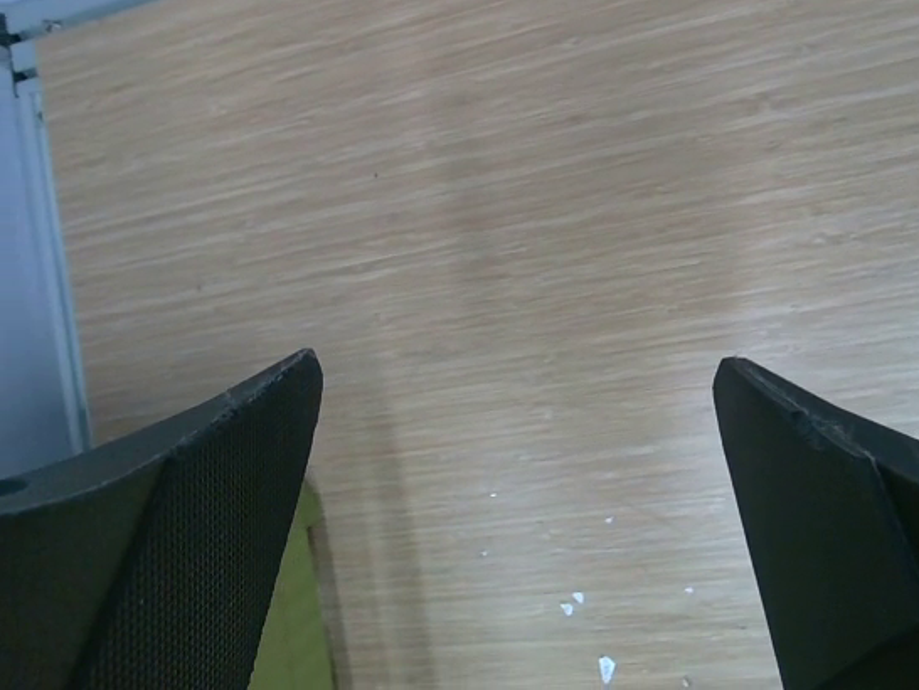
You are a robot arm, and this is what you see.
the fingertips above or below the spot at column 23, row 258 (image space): below
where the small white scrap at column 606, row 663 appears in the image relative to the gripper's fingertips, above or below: below
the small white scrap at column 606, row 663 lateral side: right
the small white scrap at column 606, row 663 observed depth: 392 mm
